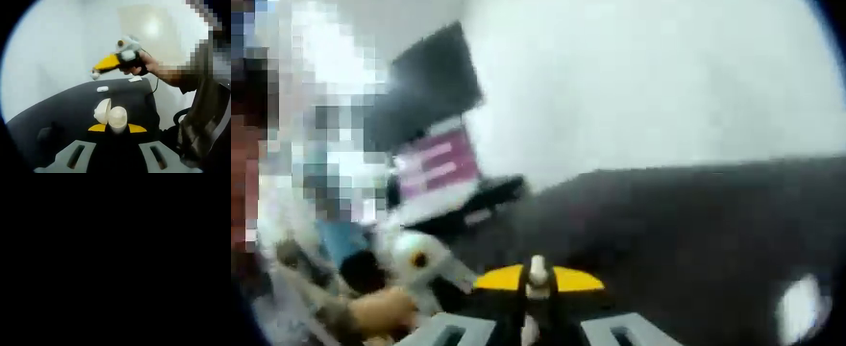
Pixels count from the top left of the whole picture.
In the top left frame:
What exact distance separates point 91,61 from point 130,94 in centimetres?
72.3

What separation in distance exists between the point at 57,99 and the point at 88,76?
1.944 feet

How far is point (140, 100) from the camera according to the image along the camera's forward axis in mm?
240

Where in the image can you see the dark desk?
(65,112)

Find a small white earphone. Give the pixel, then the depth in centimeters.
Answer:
(95, 75), 14.1 centimeters

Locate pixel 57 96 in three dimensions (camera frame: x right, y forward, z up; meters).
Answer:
(-0.422, 0.410, -0.054)

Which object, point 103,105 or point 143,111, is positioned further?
point 143,111

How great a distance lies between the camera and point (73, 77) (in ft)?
2.325

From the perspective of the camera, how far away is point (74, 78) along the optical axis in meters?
0.726

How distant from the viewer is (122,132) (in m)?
0.096

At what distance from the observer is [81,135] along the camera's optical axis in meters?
0.113

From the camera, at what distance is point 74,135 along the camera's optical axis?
111mm

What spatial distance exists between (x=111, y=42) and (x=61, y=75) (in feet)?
1.987

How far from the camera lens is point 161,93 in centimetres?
67.9

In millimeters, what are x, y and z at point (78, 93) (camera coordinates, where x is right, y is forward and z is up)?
(-243, 427, -26)

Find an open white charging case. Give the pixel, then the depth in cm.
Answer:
(111, 114), 11.0 cm

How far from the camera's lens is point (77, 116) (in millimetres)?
184

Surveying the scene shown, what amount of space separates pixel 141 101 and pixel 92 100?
0.186m

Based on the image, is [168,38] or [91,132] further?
[168,38]
